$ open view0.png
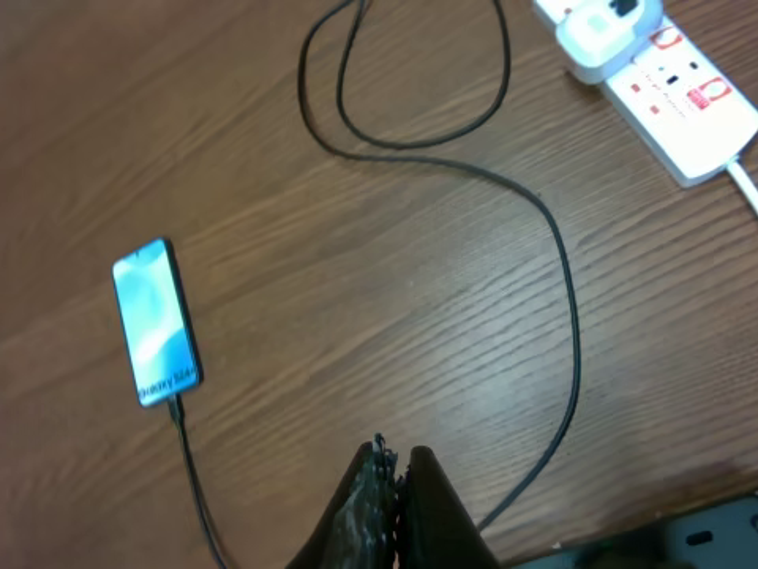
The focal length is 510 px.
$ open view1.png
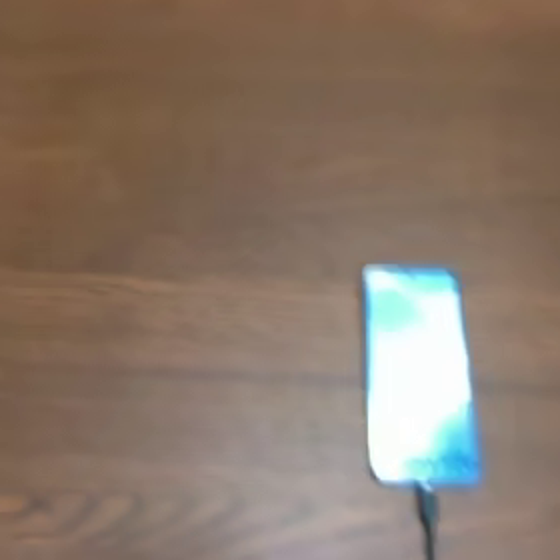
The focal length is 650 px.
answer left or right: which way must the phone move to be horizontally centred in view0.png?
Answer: Right.
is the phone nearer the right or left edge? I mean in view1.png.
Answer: Right.
